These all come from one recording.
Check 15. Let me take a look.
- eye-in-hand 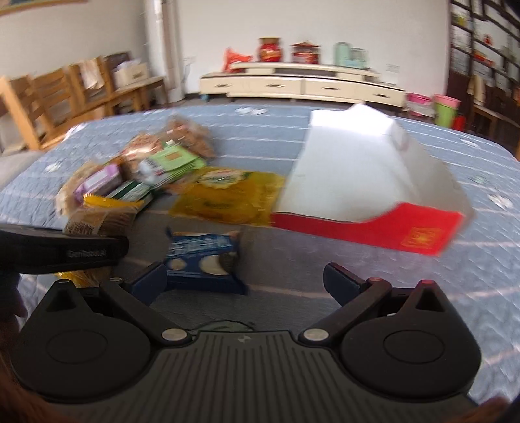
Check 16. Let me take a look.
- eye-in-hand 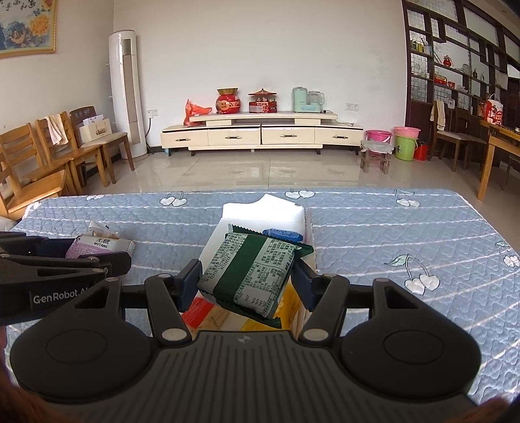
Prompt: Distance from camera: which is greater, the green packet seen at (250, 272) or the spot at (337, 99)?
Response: spot at (337, 99)

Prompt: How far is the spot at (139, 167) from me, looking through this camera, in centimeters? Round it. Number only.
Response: 256

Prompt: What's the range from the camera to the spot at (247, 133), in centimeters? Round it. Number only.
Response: 260

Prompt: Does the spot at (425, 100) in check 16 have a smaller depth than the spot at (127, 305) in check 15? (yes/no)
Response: no

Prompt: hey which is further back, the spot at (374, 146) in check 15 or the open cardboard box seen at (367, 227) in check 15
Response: spot at (374, 146) in check 15

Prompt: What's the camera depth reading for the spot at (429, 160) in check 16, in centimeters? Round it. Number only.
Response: 245

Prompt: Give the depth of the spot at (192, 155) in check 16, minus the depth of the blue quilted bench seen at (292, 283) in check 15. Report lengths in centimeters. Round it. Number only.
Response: 268

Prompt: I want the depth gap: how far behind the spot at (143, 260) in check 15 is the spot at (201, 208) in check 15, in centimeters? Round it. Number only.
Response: 3

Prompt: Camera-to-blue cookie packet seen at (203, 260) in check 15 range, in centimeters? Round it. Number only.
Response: 16

